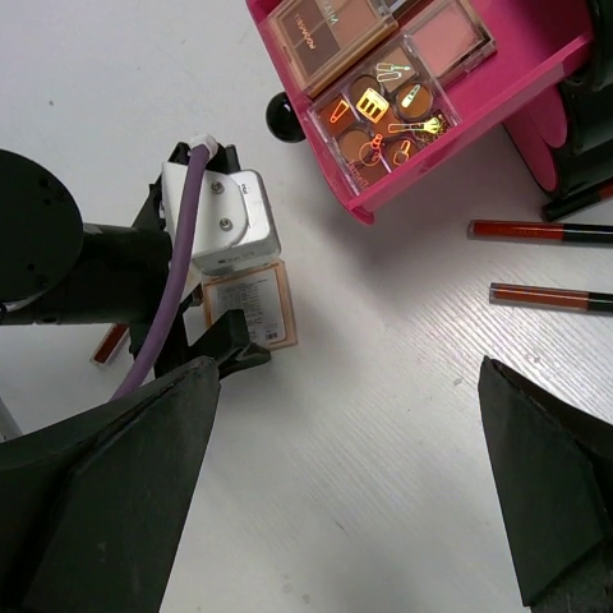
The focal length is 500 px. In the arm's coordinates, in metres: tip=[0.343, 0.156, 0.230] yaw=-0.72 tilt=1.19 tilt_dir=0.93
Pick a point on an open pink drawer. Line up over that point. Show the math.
Open pink drawer: pixel (543, 68)
Spot straight below the gripper: (423, 424)
Offset right in the picture ≈ 0.075 m
Offset up in the picture ≈ 0.145 m
Picture right, in the arm's axes = (cos(yaw), sin(yaw)) = (cos(-0.72), sin(-0.72)) = (0.752, -0.659)
Picture up, in the arm's axes = (-sin(yaw), cos(yaw)) = (0.659, 0.752)
Move = offset right · picture right + offset up · picture up = 0.075 · (0.752, -0.659) + 0.145 · (0.659, 0.752) = (0.152, 0.060) m
New position = tip + move = (0.343, 0.156) + (0.152, 0.060) = (0.495, 0.216) m
Distance to move = √(0.152² + 0.060²) = 0.163 m
Lined up before the move (within 0.02 m)? 0.163 ≥ 0.02, so no
